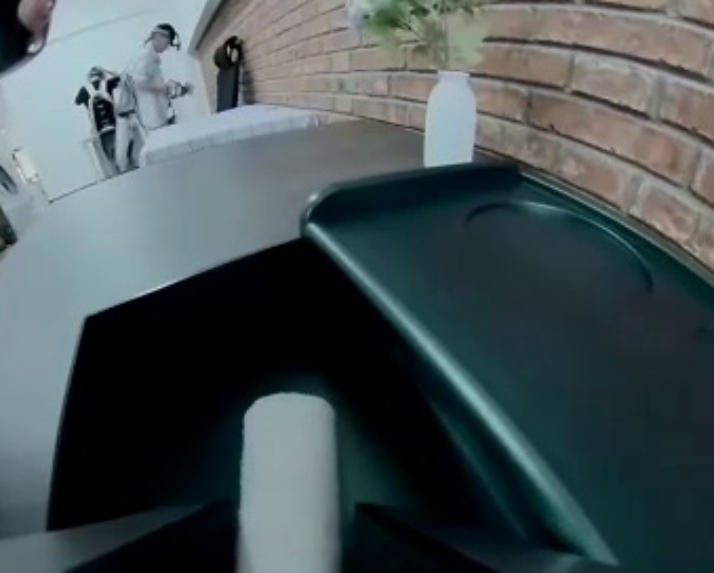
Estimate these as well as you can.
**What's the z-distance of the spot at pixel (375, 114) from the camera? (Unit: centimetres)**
77.8

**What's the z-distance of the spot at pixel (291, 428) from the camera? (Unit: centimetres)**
9.4

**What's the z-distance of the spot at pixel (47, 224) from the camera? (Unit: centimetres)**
40.9

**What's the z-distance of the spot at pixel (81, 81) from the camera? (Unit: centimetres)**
256.7

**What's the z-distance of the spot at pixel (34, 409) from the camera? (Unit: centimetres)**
12.4

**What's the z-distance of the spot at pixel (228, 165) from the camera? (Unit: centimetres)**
51.3

